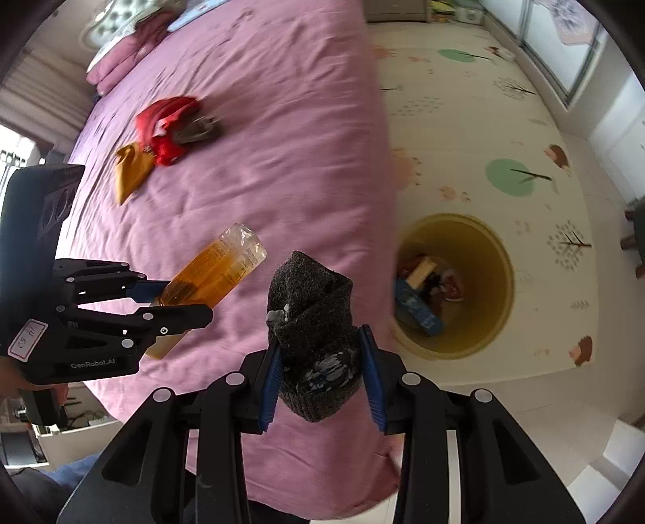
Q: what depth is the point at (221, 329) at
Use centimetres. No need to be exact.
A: ~25 cm.
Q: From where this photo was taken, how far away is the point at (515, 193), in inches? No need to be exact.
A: ~24 in.
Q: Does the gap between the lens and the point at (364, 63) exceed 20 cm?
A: Yes.
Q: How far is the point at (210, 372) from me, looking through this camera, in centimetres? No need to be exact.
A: ~23 cm.
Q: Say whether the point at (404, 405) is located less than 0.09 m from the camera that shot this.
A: Yes.
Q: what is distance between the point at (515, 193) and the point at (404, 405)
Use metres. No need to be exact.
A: ~0.89 m.
